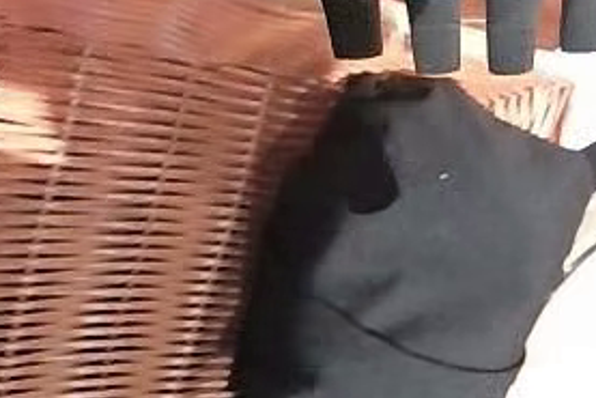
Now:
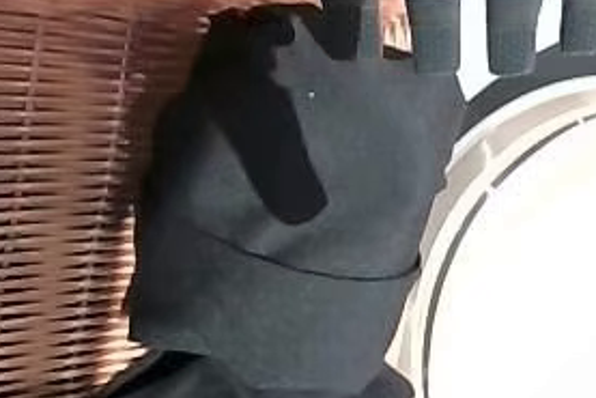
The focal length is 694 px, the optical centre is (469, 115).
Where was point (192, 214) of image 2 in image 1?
[310, 277]
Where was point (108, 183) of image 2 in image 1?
[230, 228]
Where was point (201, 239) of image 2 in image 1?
[314, 304]
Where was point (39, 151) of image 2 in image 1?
[172, 193]
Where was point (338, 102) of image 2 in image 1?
[467, 184]
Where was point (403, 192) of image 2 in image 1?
[521, 285]
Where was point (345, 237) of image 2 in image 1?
[457, 324]
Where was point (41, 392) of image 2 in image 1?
out of view
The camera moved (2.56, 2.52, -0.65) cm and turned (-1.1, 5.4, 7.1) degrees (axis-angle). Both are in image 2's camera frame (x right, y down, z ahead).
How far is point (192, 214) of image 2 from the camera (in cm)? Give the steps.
Same point in image 1: (310, 277)
Lens distortion: small
Without the rotation = (310, 277) rotated by (1.1, -5.4, -7.1) degrees = (262, 290)
Disparity in y = 290 - 214 = 76 px
Pixels from centre = 290 - 115 = 175 px
Depth = (focal length × move down - pixels from centre × move ahead) / disparity = (694 × 2.52 - 175 × (-0.65)) / 76 = (1748.88 - (-113.75)) / 76 = 1862.63 / 76 = 24.5 cm
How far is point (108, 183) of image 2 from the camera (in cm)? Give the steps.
Same point in image 1: (230, 228)
Lens distortion: small
Without the rotation = (230, 228) rotated by (1.1, -5.4, -7.1) degrees = (171, 252)
Disparity in y = 252 - 183 = 69 px
Pixels from centre = 252 - 115 = 137 px
Depth = (focal length × move down - pixels from centre × move ahead) / disparity = (694 × 2.52 - 137 × (-0.65)) / 69 = (1748.88 - (-89.05)) / 69 = 1837.93 / 69 = 26.6 cm
